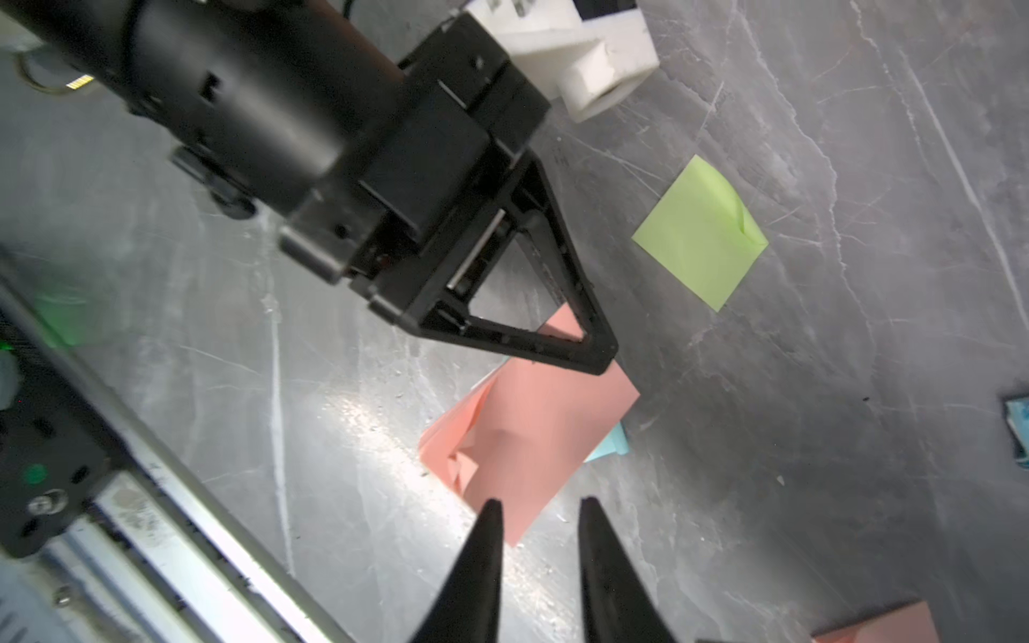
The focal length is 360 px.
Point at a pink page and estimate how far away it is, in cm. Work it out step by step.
Location: (509, 445)
Endpoints: (462, 496), (578, 373)
Size in the image = √((578 − 462)² + (496 − 373)²) = 169 px
Physical size ≈ 6.0 cm
Depth = focal length × physical size / size in the image = 360 × 6.0 / 169 = 12.8 cm
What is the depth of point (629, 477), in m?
0.23
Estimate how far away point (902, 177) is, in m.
0.25
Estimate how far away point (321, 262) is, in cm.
7.0
